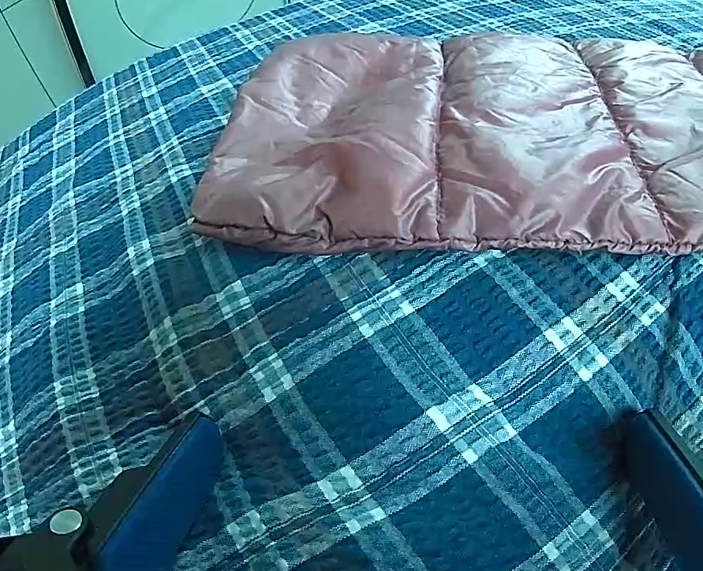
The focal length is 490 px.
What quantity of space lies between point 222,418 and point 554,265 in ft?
0.398

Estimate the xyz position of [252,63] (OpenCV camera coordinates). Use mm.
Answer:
(-75, -157, 320)

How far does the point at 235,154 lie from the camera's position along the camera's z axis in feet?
0.623

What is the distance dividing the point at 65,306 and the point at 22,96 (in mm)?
1611

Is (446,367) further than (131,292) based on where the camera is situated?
No

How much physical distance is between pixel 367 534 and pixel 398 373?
0.049m

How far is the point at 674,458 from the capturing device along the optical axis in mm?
83

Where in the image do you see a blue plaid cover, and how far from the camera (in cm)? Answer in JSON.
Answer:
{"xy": [424, 444], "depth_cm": 12.8}

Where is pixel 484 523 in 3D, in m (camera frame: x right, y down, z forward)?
(0.032, 0.061, 0.110)

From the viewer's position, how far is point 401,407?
137 mm

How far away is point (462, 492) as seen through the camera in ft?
0.384

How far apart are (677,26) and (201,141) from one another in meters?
0.378

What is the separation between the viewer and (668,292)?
142 mm

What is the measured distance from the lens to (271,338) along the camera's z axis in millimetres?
161

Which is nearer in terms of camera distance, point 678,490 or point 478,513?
point 678,490

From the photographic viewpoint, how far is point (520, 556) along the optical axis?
0.103 metres

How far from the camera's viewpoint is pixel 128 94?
331 mm

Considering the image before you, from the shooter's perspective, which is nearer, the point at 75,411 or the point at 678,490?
the point at 678,490
